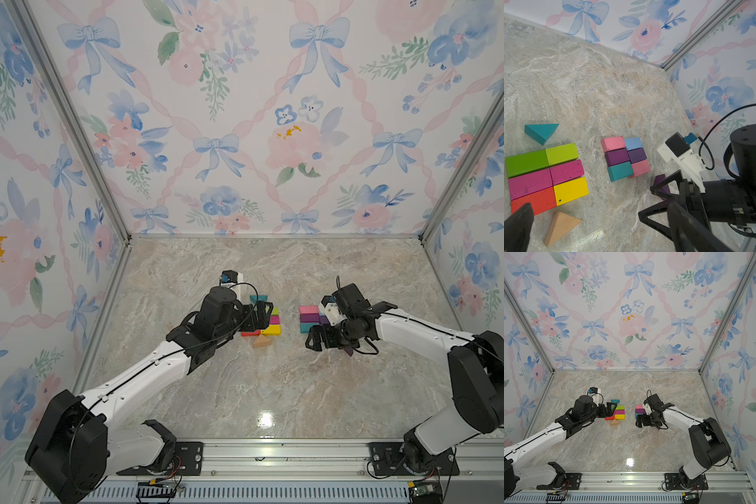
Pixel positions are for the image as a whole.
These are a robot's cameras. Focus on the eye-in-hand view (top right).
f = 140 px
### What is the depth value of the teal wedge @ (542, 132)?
Approx. 0.220 meters

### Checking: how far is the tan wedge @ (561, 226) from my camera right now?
Approx. 0.187 meters

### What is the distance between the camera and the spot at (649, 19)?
Approx. 0.539 meters

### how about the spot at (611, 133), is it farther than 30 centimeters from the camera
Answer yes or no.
Yes

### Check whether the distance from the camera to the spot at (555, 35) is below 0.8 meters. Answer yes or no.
Yes

